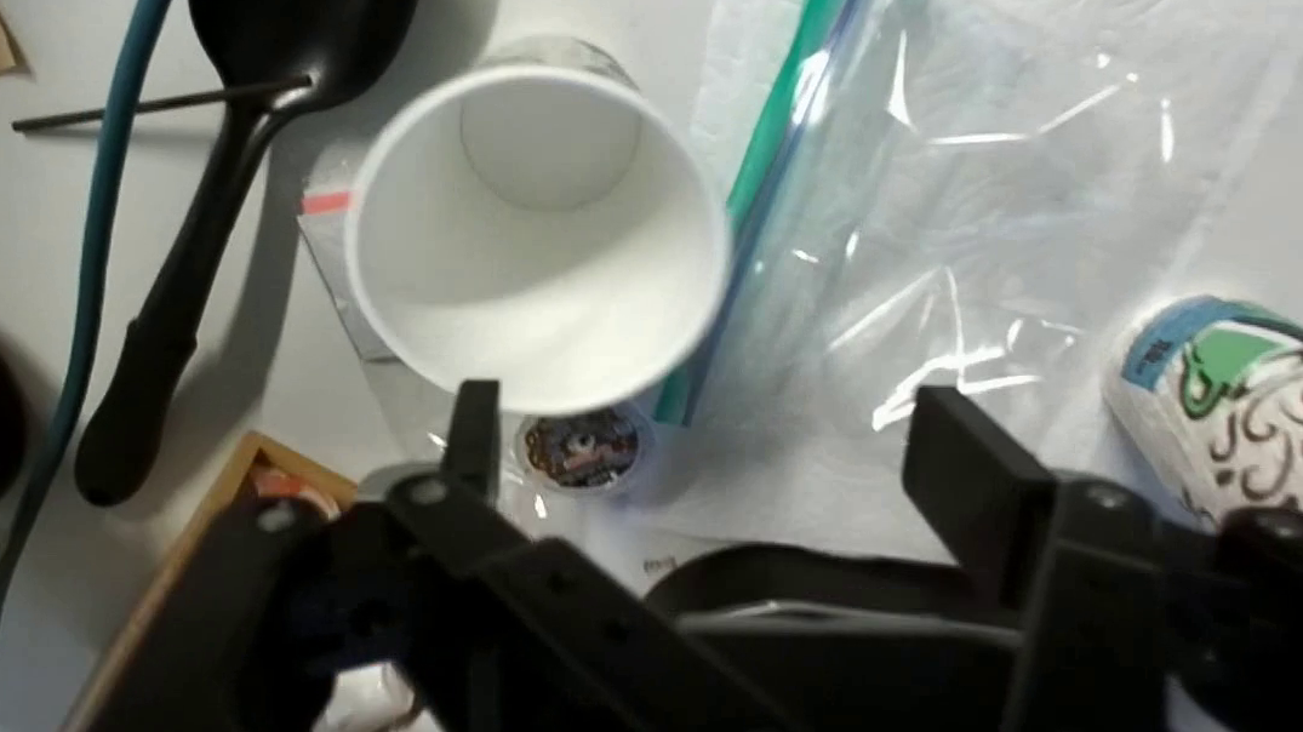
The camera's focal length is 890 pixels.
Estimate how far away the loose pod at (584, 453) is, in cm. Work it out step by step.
Real span ~ 4.8 cm
Edges: (519, 464), (653, 443)
Span in the image = sqrt((653 - 519)**2 + (464 - 443)**2) = 136 px
Depth = focal length * real span / span in the image = 890 * 4.8 / 136 = 31.4 cm
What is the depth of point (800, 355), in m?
0.340
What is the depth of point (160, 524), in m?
0.398
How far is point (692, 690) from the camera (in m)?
0.075
